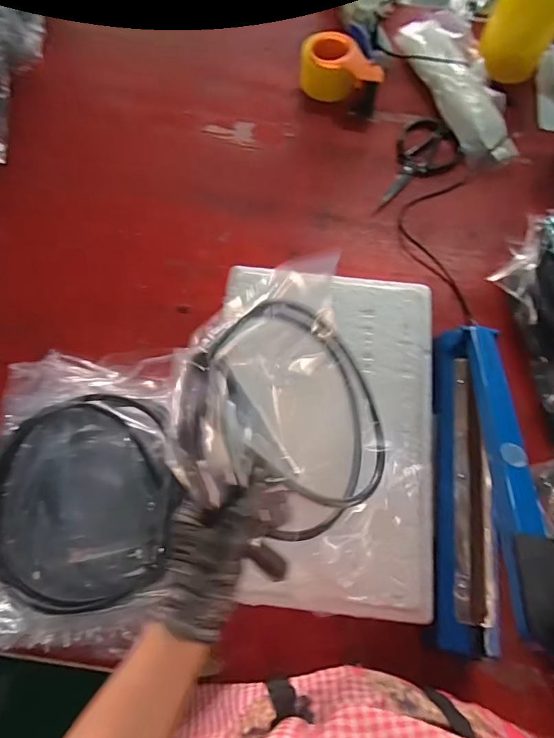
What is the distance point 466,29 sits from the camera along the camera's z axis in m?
0.85

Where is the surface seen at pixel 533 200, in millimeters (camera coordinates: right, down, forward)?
(429, -283, 763)

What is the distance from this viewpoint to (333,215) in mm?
757

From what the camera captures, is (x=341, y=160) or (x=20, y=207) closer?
(x=20, y=207)

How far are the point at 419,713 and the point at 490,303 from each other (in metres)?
0.54

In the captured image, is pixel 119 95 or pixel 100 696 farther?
pixel 119 95

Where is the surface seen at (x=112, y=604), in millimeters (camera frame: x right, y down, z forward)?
(-162, 232, 449)

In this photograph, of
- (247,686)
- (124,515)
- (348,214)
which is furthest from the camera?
(348,214)

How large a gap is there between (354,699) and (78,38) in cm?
104.4

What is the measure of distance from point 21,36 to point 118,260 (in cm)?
43.8

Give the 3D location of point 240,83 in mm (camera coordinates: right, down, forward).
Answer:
(-66, -526, 839)

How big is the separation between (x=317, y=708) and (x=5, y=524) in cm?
37.9

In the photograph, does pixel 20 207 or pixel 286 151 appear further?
pixel 286 151

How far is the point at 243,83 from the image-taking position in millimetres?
840

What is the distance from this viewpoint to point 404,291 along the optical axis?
24.93 inches

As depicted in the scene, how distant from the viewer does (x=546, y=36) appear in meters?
0.78

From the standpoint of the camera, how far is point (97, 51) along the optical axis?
81.3 centimetres

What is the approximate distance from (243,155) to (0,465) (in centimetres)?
60.0

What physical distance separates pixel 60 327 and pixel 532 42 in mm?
918

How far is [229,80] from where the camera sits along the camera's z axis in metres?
0.84

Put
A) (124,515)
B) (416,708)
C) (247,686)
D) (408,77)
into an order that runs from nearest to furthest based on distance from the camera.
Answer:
(416,708)
(247,686)
(124,515)
(408,77)

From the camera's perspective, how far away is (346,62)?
2.528 feet

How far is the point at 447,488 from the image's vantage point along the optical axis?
0.54 metres
